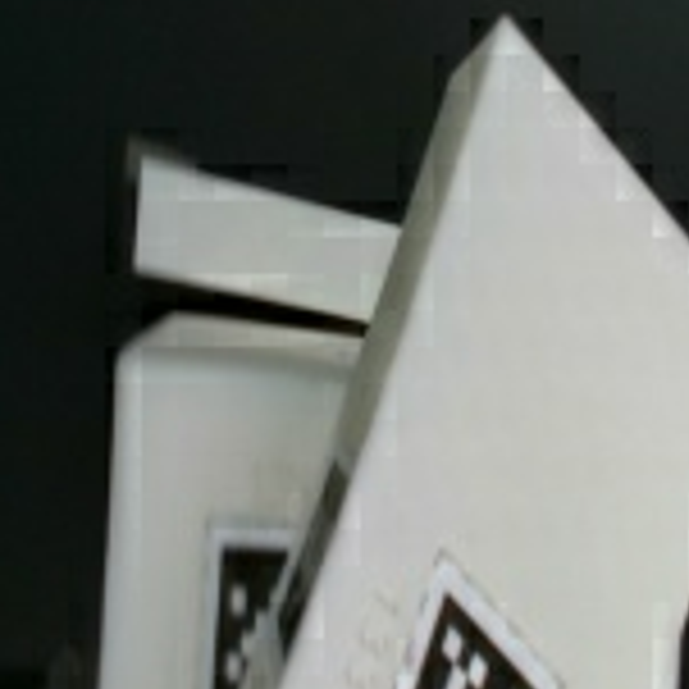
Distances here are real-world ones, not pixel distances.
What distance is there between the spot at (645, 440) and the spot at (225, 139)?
Approximately 188 millimeters.

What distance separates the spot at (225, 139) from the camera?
Approximately 271 millimeters.

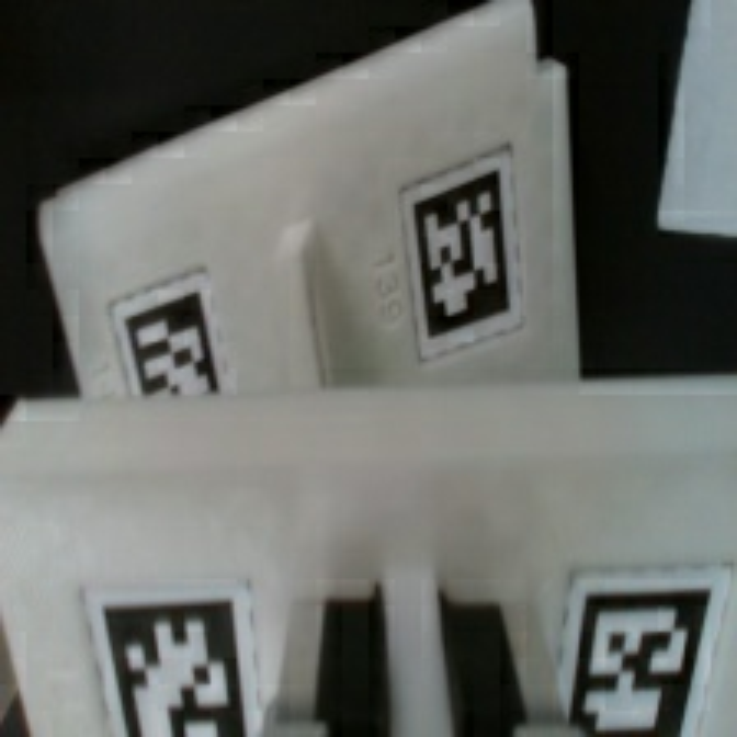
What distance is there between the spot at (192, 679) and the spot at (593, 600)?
Approximately 58 millimeters.

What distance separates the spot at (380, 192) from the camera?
Approximately 121 millimeters.

